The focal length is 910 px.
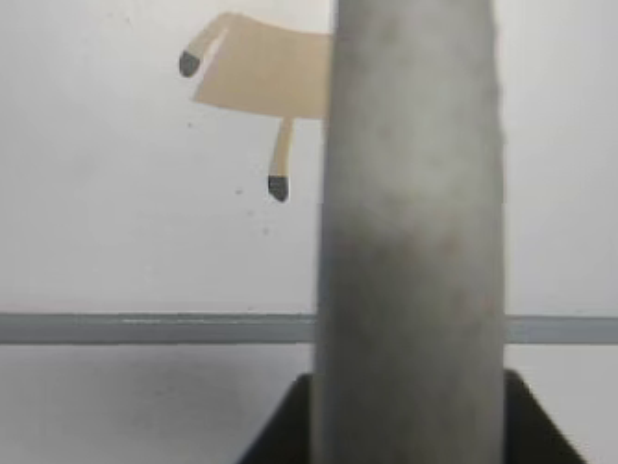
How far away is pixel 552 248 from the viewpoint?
0.25 meters

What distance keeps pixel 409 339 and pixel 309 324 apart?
168 millimetres

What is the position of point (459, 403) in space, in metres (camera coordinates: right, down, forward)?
(0.015, 0.017, 0.087)

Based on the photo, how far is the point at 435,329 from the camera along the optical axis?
3.37 inches

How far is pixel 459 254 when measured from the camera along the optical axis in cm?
8.6

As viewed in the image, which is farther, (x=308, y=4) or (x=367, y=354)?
(x=308, y=4)

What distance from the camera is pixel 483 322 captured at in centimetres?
8.8

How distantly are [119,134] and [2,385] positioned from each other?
0.07 meters

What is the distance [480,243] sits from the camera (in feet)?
0.29

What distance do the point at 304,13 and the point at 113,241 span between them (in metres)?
0.08

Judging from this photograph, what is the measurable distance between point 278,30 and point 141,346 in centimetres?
9.4

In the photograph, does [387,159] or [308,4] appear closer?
[387,159]

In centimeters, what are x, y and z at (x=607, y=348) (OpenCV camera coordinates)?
(8.8, 3.4, 26.0)

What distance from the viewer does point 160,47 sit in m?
0.25

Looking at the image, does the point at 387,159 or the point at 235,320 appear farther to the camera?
the point at 235,320

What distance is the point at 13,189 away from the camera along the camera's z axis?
250mm

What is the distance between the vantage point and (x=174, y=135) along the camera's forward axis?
250 mm

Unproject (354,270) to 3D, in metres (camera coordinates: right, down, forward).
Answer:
(0.004, 0.004, 0.088)

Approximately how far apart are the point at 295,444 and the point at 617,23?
0.628 ft

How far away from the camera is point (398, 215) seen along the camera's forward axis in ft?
0.28
